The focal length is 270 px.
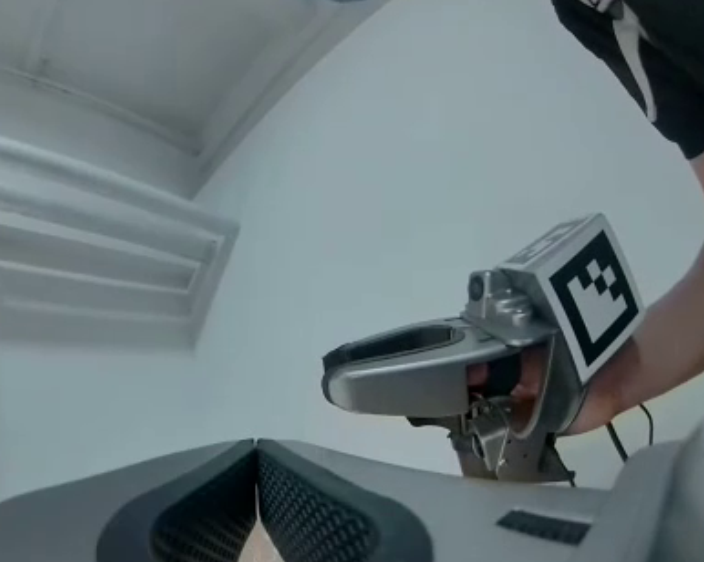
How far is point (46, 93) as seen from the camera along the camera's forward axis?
2.643 feet

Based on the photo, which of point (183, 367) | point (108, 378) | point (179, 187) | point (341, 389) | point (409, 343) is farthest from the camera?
point (179, 187)

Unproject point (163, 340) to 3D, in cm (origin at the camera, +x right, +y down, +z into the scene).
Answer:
(-91.3, 29.6, 111.4)

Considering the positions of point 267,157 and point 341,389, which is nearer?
point 341,389

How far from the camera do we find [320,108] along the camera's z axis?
1.077 metres

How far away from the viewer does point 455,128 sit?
0.782 meters

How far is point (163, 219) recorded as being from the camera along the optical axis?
968 mm

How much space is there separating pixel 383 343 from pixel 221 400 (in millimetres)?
1127

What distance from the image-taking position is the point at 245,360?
1.029 m

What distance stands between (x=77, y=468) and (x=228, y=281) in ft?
3.368

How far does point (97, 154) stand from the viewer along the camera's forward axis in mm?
1040

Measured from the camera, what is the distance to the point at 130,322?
3.275 feet

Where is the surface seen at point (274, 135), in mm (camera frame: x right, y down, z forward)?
(-335, -701, 1199)

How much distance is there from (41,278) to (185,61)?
5.588 feet

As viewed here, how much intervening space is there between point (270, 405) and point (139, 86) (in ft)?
7.274

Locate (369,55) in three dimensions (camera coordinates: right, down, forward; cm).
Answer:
(12.6, -91.3, 99.0)

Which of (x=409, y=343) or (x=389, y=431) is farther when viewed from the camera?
(x=389, y=431)

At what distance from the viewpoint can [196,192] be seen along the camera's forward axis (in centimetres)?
162.9

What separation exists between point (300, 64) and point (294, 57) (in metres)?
0.133

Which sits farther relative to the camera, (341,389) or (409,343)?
(409,343)

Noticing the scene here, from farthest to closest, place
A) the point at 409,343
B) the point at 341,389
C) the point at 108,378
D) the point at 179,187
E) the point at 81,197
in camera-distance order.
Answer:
1. the point at 179,187
2. the point at 108,378
3. the point at 81,197
4. the point at 409,343
5. the point at 341,389

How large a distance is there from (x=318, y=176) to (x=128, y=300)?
1.065 metres

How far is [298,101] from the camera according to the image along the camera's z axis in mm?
1158
